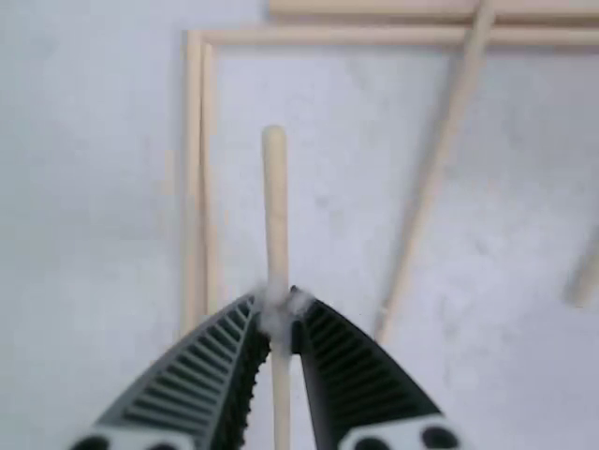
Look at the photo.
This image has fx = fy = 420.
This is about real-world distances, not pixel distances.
What's the distance between pixel (530, 256) and pixel (449, 341)?
Answer: My estimate is 0.053m.
For pixel (93, 105) and pixel (396, 352), whose distance to the camera is larger?
Answer: Pixel (396, 352) is deeper.
Please tell me the depth of pixel (530, 256) as seen from the camera.
Answer: The camera is 0.186m from pixel (530, 256).
how far is it pixel (93, 105) to pixel (59, 280)
Answer: I'd say 0.086m.
Which lies at the greater depth: pixel (397, 435) or pixel (59, 280)?
Answer: Pixel (59, 280) is more distant.
Does pixel (449, 341) lie farther from the camera than pixel (459, 80)?
Answer: yes
